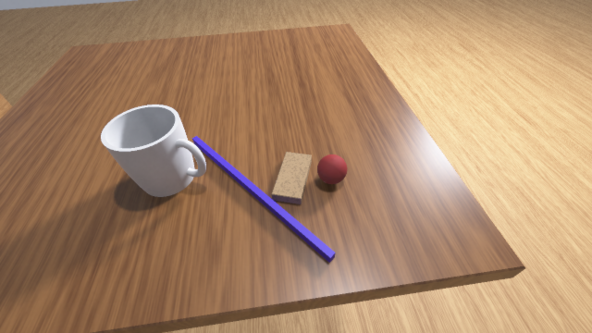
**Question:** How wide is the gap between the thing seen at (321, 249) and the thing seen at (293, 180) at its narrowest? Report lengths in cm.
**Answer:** 0.5 cm

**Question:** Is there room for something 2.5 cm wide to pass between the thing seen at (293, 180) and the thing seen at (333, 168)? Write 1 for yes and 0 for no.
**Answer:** 0

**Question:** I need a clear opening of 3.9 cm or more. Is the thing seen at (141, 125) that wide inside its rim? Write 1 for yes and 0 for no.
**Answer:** 1

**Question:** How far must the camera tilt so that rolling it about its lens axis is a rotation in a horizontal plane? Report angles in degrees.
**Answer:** 43°

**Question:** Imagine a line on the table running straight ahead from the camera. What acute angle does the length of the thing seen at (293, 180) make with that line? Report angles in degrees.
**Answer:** 14°

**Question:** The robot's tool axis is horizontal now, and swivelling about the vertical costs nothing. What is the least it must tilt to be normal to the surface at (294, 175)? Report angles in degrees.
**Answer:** 90°

